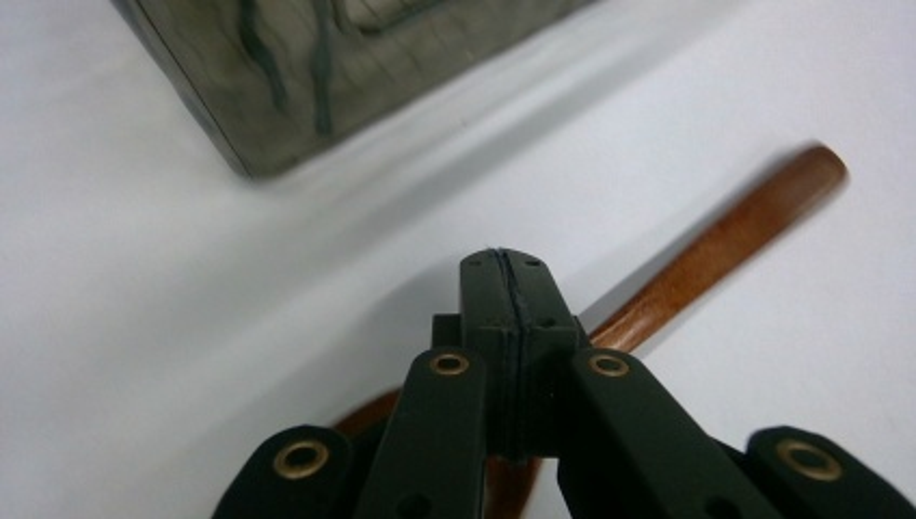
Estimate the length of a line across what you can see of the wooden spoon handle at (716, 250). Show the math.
Real span ≈ 1.2 cm
Edge pixels: (703, 233), (732, 271)
Span in pixels = √((732 - 703)² + (271 - 233)²) = 48 px
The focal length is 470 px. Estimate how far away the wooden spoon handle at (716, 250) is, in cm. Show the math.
Distance from the camera = focal length × real span / span in pixels = 470 × 1.2 / 48 = 11.8 cm
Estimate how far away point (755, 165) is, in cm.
13.6
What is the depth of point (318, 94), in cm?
10.9
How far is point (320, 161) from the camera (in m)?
0.130
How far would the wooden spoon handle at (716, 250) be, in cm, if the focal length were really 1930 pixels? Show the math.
Distance from the camera = focal length × real span / span in pixels = 1930 × 1.2 / 48 = 48.2 cm
